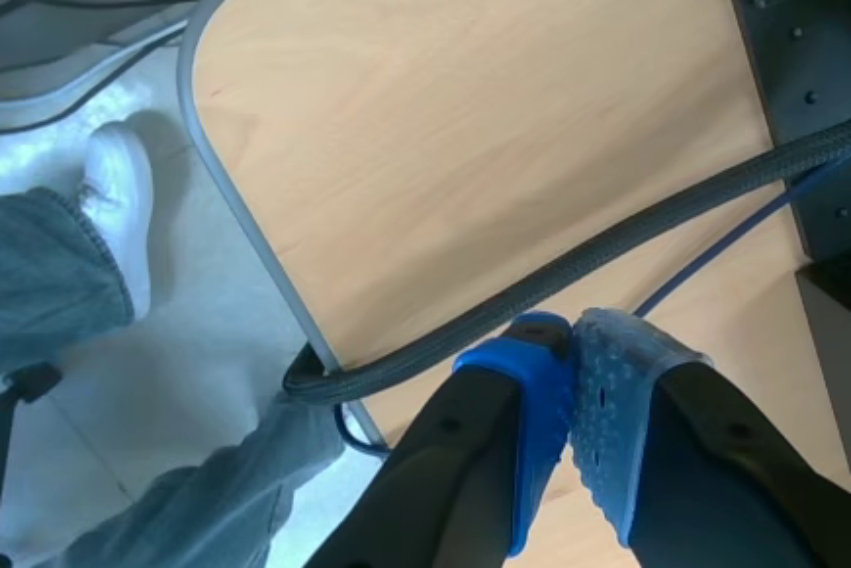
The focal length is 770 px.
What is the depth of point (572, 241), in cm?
37.6
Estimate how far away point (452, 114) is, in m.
0.346
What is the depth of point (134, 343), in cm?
110.1
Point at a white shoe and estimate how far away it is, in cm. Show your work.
Position in the image: (112, 187)
Edges: (89, 221), (149, 221)
Apparent size = 149 - 89 = 60 px
Physical size ≈ 6.9 cm
Depth = focal length × physical size / apparent size = 770 × 6.9 / 60 = 88.5 cm
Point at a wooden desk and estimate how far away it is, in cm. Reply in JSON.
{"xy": [456, 67], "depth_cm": 33.8}
